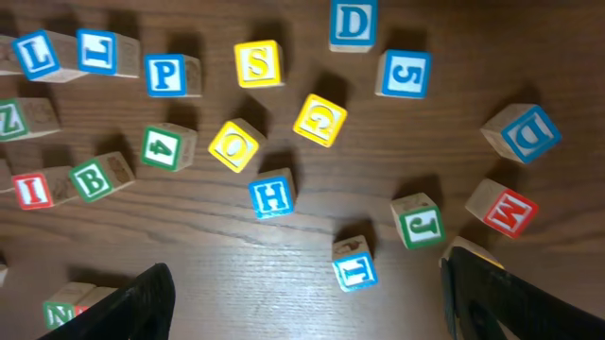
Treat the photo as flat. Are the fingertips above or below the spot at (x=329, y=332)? above
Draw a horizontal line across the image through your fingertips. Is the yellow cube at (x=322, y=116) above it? yes
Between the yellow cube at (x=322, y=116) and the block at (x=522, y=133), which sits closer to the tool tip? yellow cube
